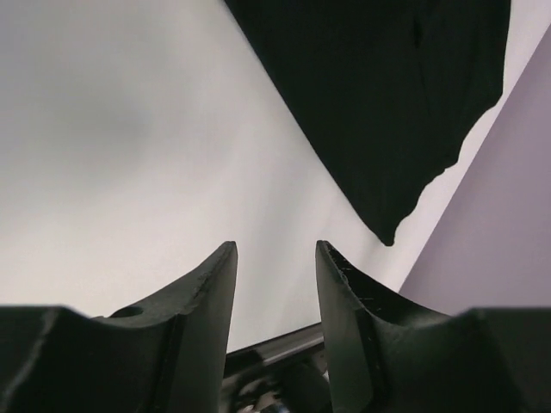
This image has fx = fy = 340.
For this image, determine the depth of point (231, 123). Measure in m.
0.206 m
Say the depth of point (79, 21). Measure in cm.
13.5 cm
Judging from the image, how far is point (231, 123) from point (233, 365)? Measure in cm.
26.0 cm
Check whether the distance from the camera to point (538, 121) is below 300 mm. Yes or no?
no
